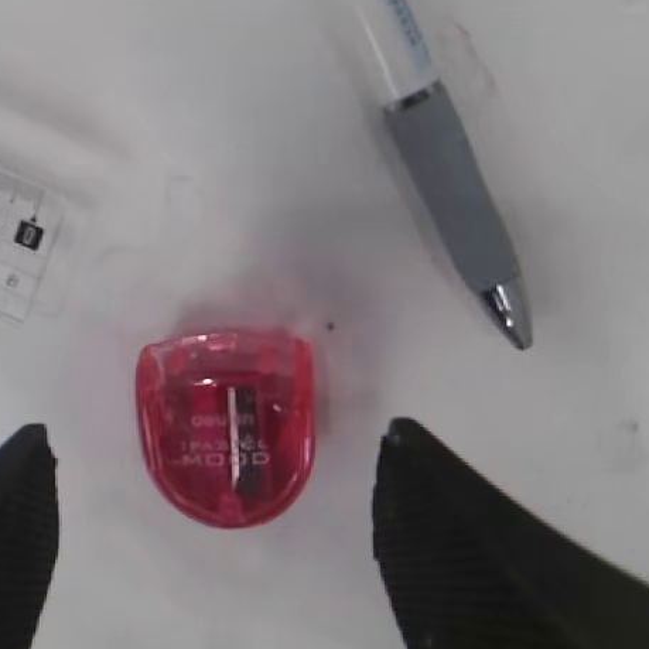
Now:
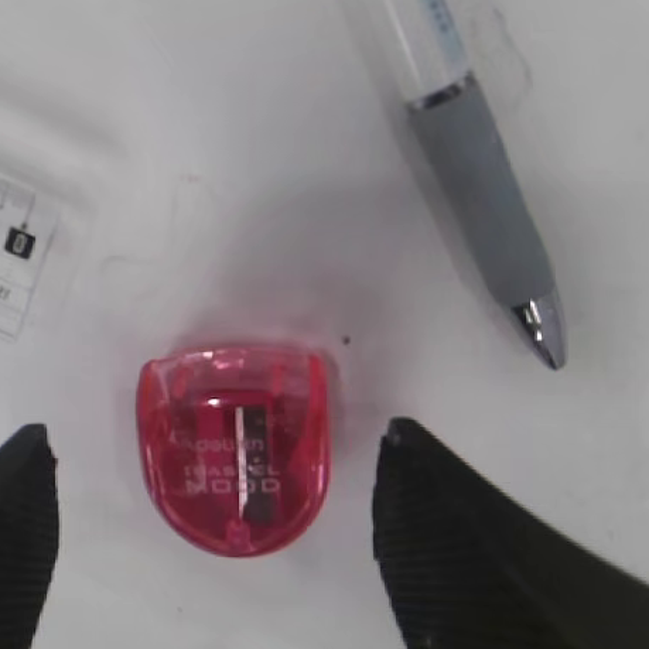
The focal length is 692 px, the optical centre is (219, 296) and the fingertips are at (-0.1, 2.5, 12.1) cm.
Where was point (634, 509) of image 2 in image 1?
[598, 483]
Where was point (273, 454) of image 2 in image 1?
[263, 430]
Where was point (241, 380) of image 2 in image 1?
[233, 362]
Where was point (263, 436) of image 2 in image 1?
[254, 412]
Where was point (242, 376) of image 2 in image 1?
[234, 358]
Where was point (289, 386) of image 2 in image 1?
[278, 367]
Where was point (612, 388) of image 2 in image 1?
[575, 368]
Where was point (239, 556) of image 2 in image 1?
[231, 527]
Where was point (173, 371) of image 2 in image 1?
[169, 354]
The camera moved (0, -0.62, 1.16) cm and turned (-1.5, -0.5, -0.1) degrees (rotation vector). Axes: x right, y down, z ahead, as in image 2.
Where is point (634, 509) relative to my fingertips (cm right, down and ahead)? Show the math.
Same point in image 1: (598, 483)
Lens distortion: small
Corrected for the turn = (598, 483) rotated by (1.5, 0.5, 0.1) degrees = (603, 465)
Parallax in y = 465 - 509 = -44 px
Pixels from centre = 465 - 296 = 169 px
Depth = (focal length * move down - pixels from centre * move ahead) / parallax = (692 * (-0.62) - 169 * 1.16) / (-44) = (-429.04 - 196.04) / (-44) = -625.08 / (-44) = 14.2 cm
Right of the camera = (x - centre x) * depth / focal length = (634 - 219) * 14.2 / 692 = 8.5 cm
Down from the camera = (y - centre y) * depth / focal length = (509 - 296) * 14.2 / 692 = 4.4 cm
Offset = (right, down, depth) - fingertips = (8.5, 4.4, 14.2) - (-0.1, 2.5, 12.1) = (8.6, 1.9, 2.1) cm
If I closed now, would that point be between the fingertips? no
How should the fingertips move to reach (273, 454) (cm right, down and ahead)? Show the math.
Same point in image 1: (263, 430)
Lens distortion: small
Corrected for the turn = (263, 430) rotated by (1.5, 0.5, 0.1) degrees = (269, 411)
Parallax in y = 411 - 454 = -43 px
Pixels from centre = 411 - 296 = 115 px
Depth = (focal length * move down - pixels from centre * move ahead) / parallax = (692 * (-0.62) - 115 * 1.16) / (-43) = (-429.04 - 133.4) / (-43) = -562.44 / (-43) = 13.1 cm
Right of the camera = (x - centre x) * depth / focal length = (273 - 219) * 13.1 / 692 = 1.0 cm
Down from the camera = (y - centre y) * depth / focal length = (454 - 296) * 13.1 / 692 = 3.0 cm
Offset = (right, down, depth) - fingertips = (1.0, 3.0, 13.1) - (-0.1, 2.5, 12.1) = (1.1, 0.5, 1.0) cm
If I closed now, would that point be between the fingertips? maybe
